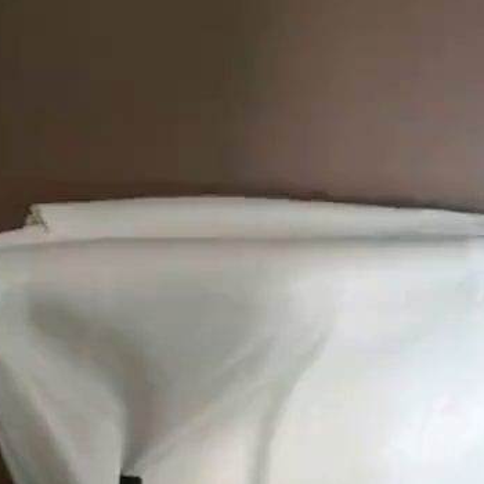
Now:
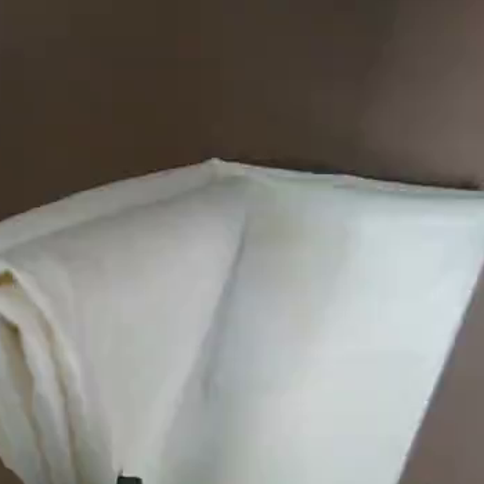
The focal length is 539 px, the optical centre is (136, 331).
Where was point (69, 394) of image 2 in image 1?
moved
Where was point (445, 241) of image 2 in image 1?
[377, 291]
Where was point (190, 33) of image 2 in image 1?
out of view
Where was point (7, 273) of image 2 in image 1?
moved
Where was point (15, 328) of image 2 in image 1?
moved
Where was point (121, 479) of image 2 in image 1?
on the gripper
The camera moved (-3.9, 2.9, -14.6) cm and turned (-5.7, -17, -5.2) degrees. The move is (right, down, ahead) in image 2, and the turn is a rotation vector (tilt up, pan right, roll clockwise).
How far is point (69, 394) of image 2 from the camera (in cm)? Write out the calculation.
In image 1: it moved, so can't triangulate
Estimated depth ≈ 12.3 cm
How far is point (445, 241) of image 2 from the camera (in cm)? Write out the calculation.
In image 1: (377, 291)
Lens distortion: small
Corrected for the turn = (377, 291) rotated by (5.7, 17, 5.2) degrees = (617, 257)
Shift in x = 617 − 445 = 172 px
Pixels from centre = 617 − 136 = 481 px
Depth = (focal length × move right − pixels from centre × move ahead) / shift = (539 × (-3.9) − 481 × (-14.6)) / 172 = (-2102.1 − (-7022.6)) / 172 = 4920.5 / 172 = 28.6 cm
